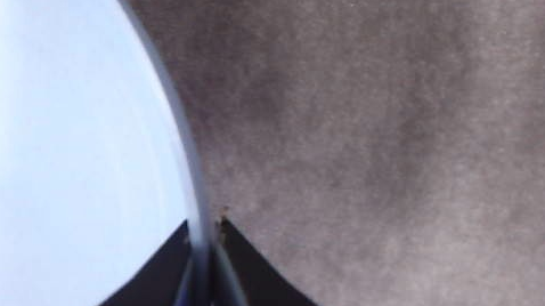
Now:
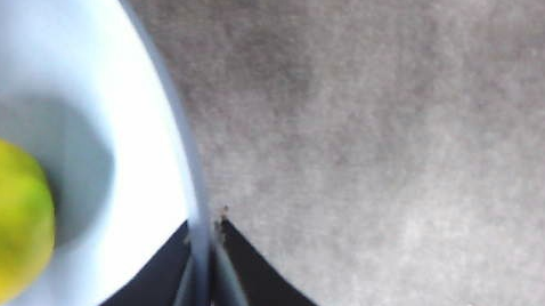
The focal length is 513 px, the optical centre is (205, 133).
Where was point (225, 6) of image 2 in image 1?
[245, 49]
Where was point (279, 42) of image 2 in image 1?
[289, 82]
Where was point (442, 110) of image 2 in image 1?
[422, 145]
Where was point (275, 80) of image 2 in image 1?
[283, 113]
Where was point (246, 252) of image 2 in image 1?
on the gripper
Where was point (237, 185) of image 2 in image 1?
[242, 202]
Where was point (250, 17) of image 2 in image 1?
[266, 60]
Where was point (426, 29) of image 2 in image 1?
[412, 79]
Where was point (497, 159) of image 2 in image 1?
[464, 187]
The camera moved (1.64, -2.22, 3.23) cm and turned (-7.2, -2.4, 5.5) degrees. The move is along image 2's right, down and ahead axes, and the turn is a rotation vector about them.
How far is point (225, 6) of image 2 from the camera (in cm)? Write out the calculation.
Match in image 1: (245, 49)
Lens distortion: small
Corrected for the turn = (245, 49) rotated by (7.2, 2.4, -5.5) degrees = (257, -24)
Shift in x = 257 − 225 = 32 px
Pixels from centre = 257 − 205 = 52 px
Depth = (focal length × move right − pixels from centre × move ahead) / shift = (513 × 1.64 − 52 × 3.23) / 32 = (841.32 − 167.96) / 32 = 673.36 / 32 = 21.0 cm
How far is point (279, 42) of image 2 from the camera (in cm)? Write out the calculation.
Match in image 1: (289, 82)
Lens distortion: small
Corrected for the turn = (289, 82) rotated by (7.2, 2.4, -5.5) degrees = (305, 6)
Shift in y = 6 − 42 = -36 px
Pixels from centre = 6 − 133 = -127 px
Depth = (focal length × move down − pixels from centre × move ahead) / shift = (513 × (-2.22) − (-127) × 3.23) / (-36) = (-1138.86 − (-410.21)) / (-36) = -728.65 / (-36) = 20.2 cm
